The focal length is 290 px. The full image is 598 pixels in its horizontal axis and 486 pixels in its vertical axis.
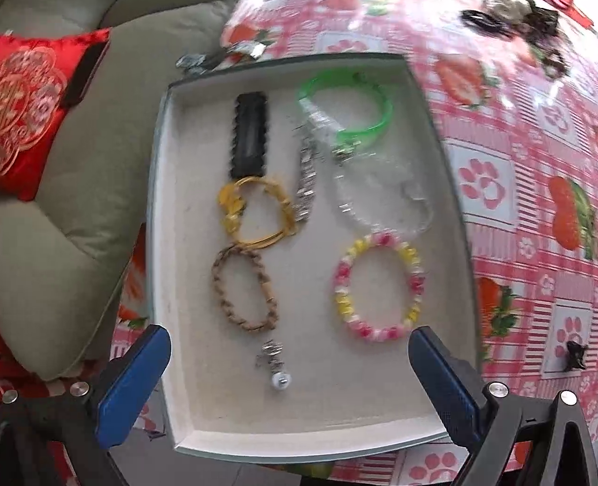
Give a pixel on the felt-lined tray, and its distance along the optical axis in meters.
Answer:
(300, 433), 0.177 meters

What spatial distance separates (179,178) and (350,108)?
0.506ft

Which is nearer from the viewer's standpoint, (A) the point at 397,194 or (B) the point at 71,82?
(A) the point at 397,194

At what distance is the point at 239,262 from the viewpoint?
20.1 cm

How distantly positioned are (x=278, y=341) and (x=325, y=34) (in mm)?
302

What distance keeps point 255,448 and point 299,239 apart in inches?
5.98

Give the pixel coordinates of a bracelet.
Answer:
(377,286)

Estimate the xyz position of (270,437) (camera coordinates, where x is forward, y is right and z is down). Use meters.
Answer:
(0.174, -0.020, 0.141)

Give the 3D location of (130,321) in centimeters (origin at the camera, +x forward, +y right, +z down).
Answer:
(18.6, -12.8, 5.9)

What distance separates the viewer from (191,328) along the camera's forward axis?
0.195 meters

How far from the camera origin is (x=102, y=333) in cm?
36.9

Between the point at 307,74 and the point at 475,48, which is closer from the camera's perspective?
the point at 307,74

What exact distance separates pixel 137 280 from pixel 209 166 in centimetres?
10.6

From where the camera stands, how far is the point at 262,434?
0.584 ft

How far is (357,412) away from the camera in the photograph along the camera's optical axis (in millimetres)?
177

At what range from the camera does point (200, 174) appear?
0.715 feet

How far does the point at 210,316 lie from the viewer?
19.6cm

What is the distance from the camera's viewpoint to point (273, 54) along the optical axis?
25.1 centimetres
